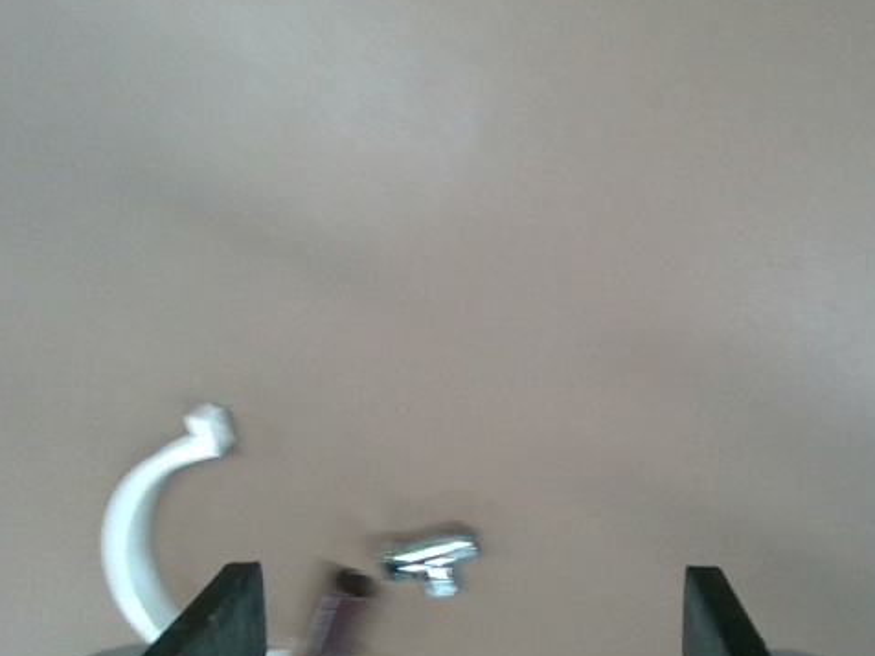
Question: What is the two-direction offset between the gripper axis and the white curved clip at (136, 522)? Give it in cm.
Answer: It's 24.3 cm left and 8.7 cm down in the gripper's frame.

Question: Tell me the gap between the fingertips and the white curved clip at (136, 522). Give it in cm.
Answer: 39.3 cm from the fingertips.

